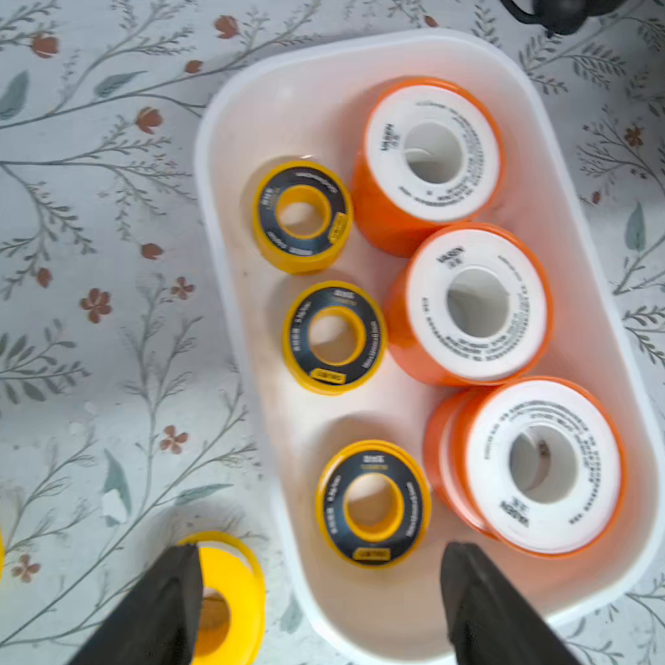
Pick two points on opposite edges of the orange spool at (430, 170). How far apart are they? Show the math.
Actual size ≈ 7.1 cm
Endpoints: (359, 154), (497, 185)
Size in the image = √((497 − 359)² + (185 − 154)²) = 141 px
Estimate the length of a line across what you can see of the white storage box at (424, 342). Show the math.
Actual size ≈ 16.5 cm
Endpoints: (249, 395), (606, 289)
Size in the image = √((606 − 249)² + (395 − 289)²) = 372 px
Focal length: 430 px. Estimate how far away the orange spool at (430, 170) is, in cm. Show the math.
Depth = focal length × actual size ÷ size in the image = 430 × 7.1 ÷ 141 = 21.7 cm
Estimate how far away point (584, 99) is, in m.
0.277
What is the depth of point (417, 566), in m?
0.215
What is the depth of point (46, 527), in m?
0.214
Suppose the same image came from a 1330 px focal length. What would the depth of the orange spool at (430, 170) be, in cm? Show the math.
Depth = focal length × actual size ÷ size in the image = 1330 × 7.1 ÷ 141 = 67.0 cm
